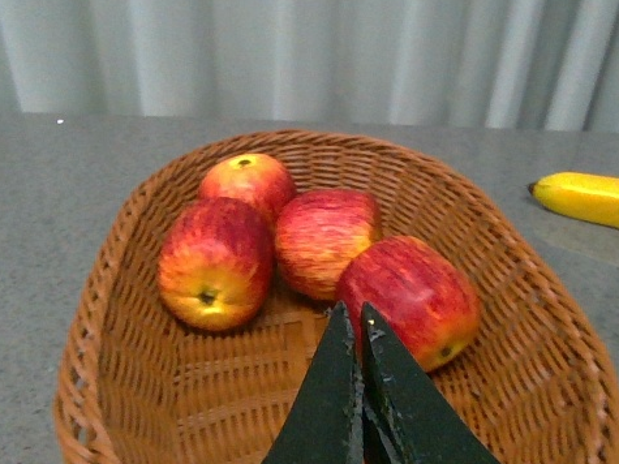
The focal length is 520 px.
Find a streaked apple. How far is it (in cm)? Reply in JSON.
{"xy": [422, 295], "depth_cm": 24.9}
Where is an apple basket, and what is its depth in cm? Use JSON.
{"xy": [171, 412], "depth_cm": 25.5}
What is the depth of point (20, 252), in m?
0.391
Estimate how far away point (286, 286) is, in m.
0.345
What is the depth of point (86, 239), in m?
0.407
